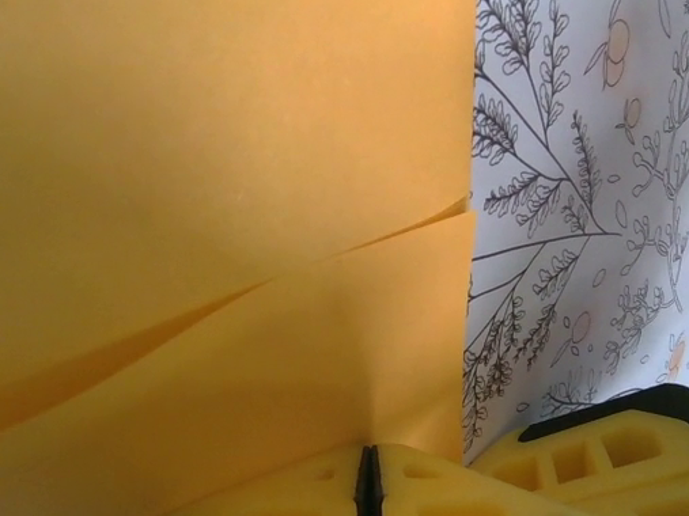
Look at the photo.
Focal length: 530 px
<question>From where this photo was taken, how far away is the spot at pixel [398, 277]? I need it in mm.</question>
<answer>85</answer>
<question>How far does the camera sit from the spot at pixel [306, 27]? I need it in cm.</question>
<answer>6.5</answer>
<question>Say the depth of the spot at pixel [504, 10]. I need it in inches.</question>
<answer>3.4</answer>
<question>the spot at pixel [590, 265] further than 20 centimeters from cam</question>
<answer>No</answer>
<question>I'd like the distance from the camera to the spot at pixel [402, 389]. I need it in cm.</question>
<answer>9.3</answer>
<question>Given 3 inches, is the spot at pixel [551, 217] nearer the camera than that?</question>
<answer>No</answer>
